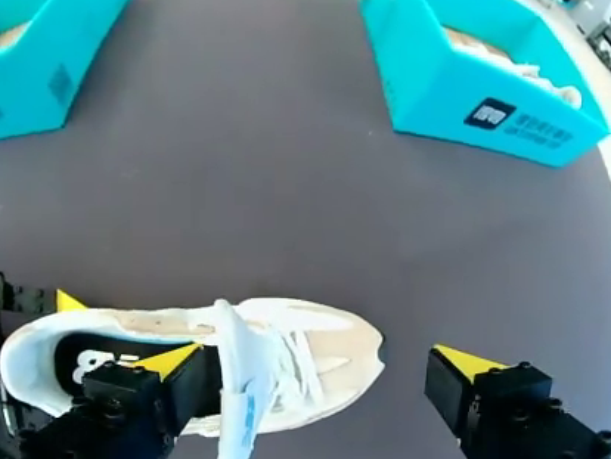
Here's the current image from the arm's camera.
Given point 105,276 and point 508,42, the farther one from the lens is point 508,42.
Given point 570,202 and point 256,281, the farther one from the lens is point 570,202.
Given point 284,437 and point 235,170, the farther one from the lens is point 235,170.
